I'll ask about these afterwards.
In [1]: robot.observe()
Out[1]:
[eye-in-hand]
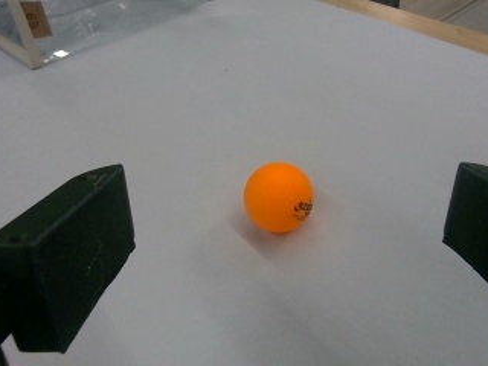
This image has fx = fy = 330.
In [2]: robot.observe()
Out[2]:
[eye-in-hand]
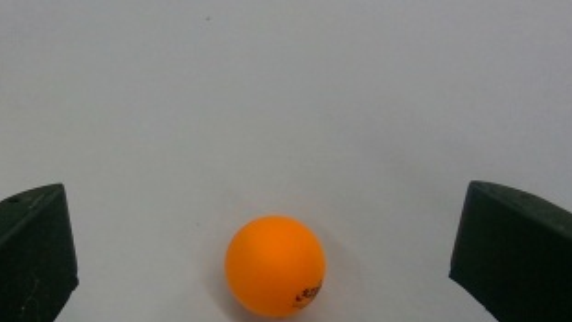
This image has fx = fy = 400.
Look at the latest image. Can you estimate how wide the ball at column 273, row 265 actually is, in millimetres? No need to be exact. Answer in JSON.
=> {"estimate_mm": 39}
